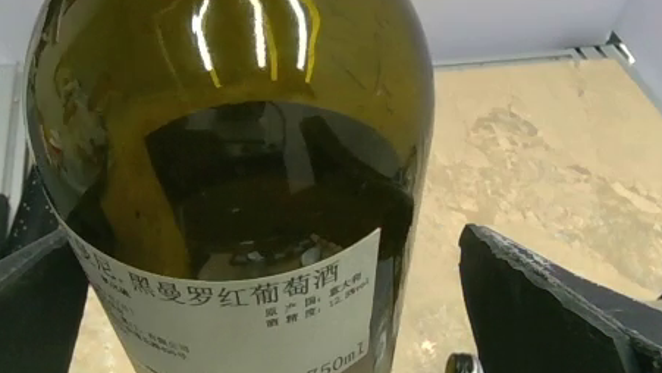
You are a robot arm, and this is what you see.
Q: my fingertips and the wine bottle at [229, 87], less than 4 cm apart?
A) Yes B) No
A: B
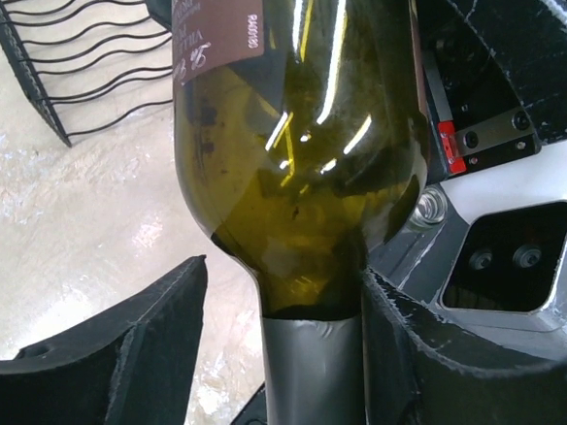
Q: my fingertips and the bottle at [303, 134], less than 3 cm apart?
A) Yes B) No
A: B
